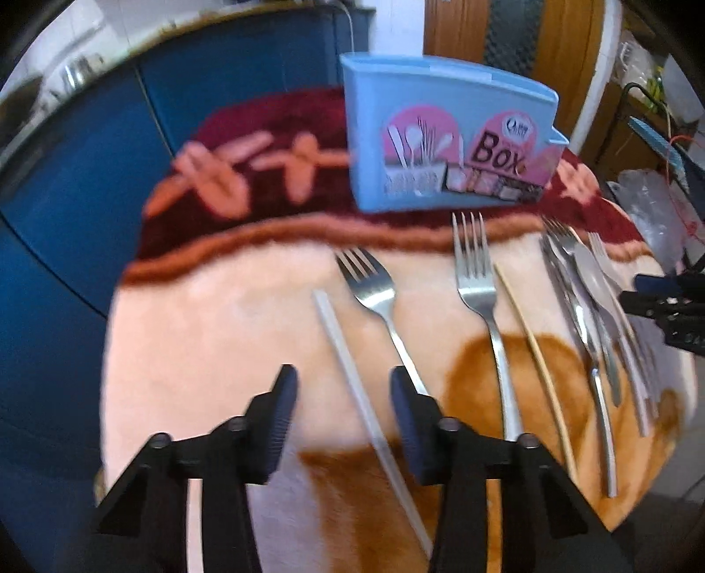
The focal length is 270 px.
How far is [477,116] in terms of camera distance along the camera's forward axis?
0.124 m

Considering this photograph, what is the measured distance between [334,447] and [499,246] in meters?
0.167

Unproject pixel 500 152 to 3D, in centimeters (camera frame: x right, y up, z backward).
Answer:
(10.8, 10.5, -14.8)

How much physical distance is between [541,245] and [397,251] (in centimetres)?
12.1

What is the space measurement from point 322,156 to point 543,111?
0.196 m

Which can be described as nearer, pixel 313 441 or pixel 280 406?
pixel 280 406

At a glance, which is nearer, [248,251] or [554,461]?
[554,461]

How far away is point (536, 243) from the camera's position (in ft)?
0.560

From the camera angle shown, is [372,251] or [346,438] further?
[372,251]

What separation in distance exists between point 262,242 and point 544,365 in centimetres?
19.6

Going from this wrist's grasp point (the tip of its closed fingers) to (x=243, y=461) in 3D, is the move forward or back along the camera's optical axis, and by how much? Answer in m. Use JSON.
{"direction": "back", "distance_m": 0.064}

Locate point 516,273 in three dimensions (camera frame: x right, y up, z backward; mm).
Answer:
(115, 19, -158)

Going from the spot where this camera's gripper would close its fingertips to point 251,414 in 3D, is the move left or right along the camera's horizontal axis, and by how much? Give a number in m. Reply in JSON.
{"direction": "left", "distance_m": 0.033}

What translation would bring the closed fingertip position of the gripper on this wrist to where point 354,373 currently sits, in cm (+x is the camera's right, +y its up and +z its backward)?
(0.5, -0.1, -0.3)

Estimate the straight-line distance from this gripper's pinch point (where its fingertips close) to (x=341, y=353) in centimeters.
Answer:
1.2

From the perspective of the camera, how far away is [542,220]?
7.26 inches

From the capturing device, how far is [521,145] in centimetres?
14.2

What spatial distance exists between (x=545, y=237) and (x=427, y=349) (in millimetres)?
147

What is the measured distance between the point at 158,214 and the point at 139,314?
0.351ft

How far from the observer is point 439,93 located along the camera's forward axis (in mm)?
112

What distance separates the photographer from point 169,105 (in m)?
0.388

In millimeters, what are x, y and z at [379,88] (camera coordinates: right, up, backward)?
(18, 114, -112)

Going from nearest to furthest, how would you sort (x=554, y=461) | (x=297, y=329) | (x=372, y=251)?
(x=554, y=461), (x=297, y=329), (x=372, y=251)

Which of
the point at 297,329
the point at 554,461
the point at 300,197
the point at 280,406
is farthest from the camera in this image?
the point at 300,197

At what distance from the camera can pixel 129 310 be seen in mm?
157

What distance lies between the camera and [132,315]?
154 mm

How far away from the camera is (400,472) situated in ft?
0.358
